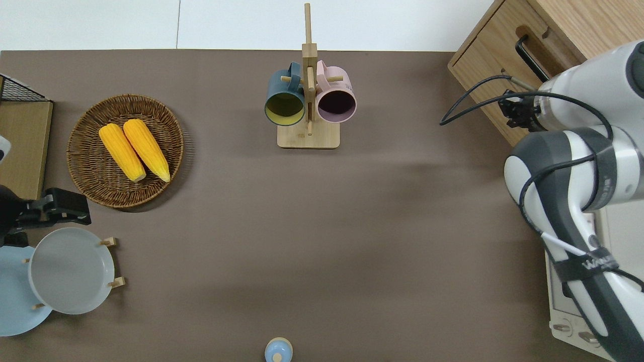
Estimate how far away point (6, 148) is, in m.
0.36
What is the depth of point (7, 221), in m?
0.39
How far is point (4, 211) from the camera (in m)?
0.38
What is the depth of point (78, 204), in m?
0.47
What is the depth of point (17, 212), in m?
0.40
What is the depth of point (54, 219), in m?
0.45
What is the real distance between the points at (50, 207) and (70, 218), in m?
0.05
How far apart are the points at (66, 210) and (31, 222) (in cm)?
4.1
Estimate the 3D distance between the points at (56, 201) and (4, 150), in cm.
8.8
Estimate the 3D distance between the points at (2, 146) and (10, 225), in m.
0.10
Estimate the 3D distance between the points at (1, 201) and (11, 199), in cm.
1.4
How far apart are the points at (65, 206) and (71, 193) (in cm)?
2.6
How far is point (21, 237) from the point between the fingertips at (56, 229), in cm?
4.3
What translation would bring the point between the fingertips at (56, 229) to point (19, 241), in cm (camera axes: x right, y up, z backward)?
-3.8, -1.5, 1.7
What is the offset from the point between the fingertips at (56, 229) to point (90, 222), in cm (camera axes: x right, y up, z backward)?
4.8, 0.9, -0.3
